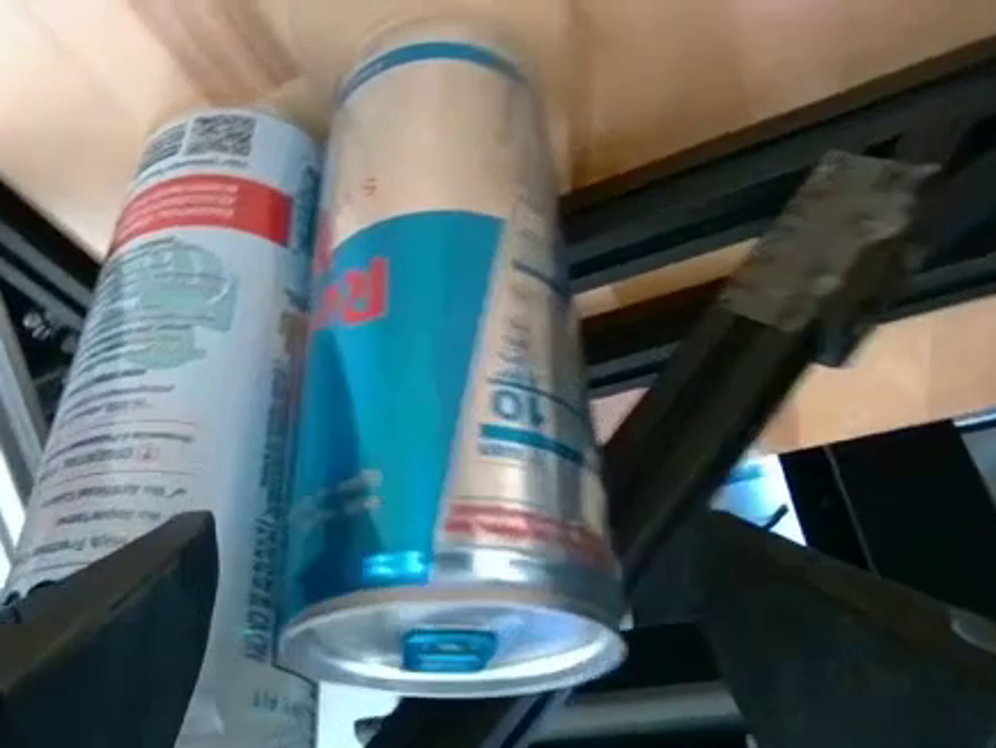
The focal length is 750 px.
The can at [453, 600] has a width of 4.7 cm.
